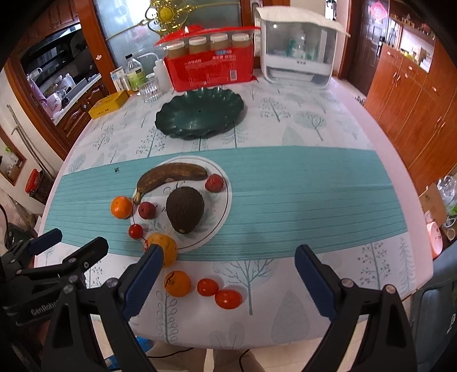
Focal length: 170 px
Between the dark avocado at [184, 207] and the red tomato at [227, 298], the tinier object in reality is the red tomato.
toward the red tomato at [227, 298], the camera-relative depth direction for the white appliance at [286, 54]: closer
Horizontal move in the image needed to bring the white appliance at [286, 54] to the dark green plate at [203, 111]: left.
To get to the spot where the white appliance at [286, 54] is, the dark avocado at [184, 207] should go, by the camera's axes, 0.248 metres right, 0.472 metres up and 0.156 metres forward.
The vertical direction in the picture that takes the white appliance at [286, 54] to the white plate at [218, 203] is down.
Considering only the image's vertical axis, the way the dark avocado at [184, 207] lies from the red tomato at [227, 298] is up.
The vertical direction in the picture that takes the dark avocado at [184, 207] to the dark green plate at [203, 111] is up.
